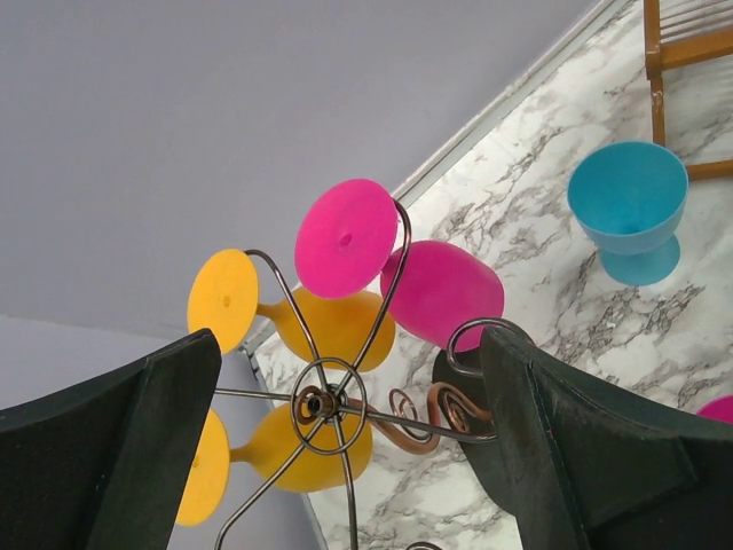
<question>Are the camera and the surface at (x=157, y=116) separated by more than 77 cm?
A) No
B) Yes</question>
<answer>A)</answer>
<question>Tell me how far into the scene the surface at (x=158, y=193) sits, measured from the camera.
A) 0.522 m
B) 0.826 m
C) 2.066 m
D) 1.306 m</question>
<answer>A)</answer>
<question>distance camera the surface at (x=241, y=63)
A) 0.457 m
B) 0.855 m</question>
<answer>A)</answer>
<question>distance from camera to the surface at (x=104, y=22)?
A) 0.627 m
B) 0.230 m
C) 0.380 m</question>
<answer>C)</answer>
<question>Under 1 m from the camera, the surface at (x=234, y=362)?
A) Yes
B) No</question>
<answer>A)</answer>
